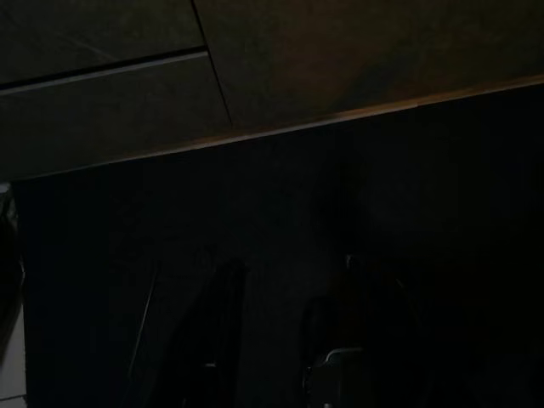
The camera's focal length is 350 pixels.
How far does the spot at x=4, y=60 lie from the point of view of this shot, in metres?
0.324 m
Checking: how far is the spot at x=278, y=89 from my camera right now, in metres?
0.488 m
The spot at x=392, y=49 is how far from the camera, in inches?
17.3 in
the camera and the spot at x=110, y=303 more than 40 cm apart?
yep
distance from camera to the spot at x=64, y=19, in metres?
0.289 m
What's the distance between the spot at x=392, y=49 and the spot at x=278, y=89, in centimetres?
15.7 cm
